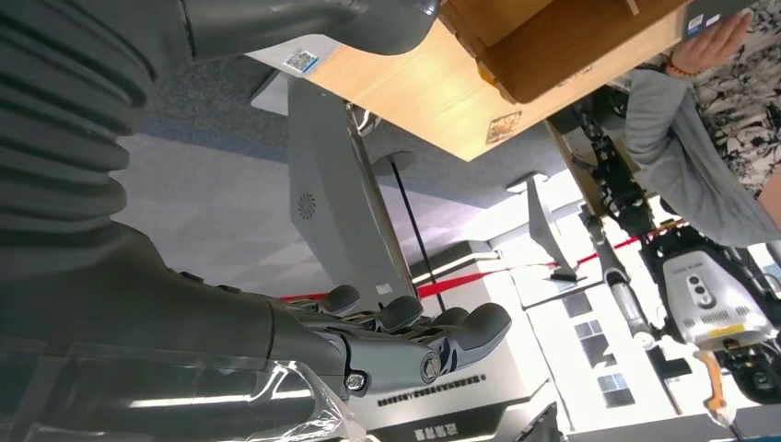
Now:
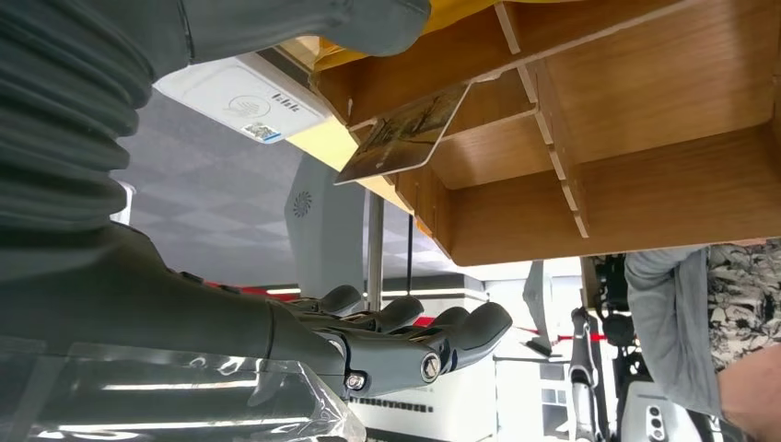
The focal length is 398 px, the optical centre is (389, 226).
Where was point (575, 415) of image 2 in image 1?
[622, 316]
